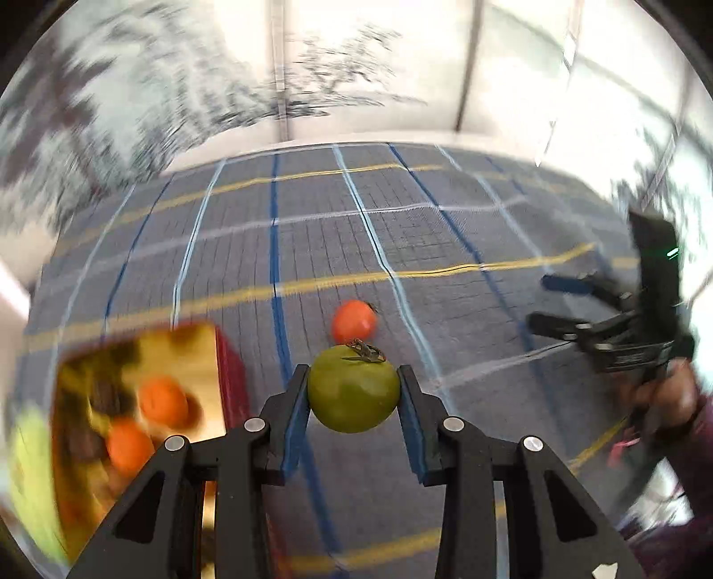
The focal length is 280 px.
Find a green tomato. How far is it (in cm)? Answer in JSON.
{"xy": [354, 392], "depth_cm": 9.9}
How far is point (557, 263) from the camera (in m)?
0.285
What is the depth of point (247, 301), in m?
0.232
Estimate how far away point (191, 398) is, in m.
0.176
